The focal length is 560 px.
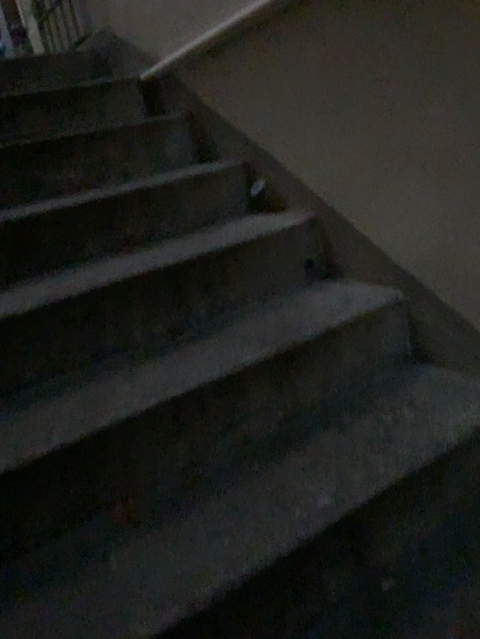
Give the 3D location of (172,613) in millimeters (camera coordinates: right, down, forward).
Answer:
(-103, 452, 871)

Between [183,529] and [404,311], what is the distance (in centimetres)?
78

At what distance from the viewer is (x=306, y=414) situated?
50.7 inches

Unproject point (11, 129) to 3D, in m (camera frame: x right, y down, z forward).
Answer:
(-0.79, -0.65, 1.92)

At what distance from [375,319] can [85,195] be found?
0.88m

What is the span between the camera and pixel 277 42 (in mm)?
1534

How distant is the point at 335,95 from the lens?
141 centimetres

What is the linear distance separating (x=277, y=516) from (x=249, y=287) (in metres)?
0.72

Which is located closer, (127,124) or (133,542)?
(133,542)

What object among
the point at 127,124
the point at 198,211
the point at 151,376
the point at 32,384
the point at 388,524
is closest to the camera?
the point at 388,524

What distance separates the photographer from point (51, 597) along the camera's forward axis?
3.05ft

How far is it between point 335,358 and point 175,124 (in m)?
1.17

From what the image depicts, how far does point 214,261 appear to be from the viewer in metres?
1.50

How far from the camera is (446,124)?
3.79 feet

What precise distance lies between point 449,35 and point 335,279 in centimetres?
71

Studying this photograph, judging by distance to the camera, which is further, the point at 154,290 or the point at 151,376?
the point at 154,290

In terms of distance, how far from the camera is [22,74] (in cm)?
224

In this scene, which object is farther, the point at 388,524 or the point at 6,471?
the point at 388,524

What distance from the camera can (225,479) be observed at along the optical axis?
3.69 feet

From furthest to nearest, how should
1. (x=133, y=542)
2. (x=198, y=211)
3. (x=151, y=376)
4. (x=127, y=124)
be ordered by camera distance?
(x=127, y=124) → (x=198, y=211) → (x=151, y=376) → (x=133, y=542)

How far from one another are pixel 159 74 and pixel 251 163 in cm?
71

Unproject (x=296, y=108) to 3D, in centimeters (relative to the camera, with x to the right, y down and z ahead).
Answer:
(16, -59, 156)

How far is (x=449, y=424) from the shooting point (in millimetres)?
1152
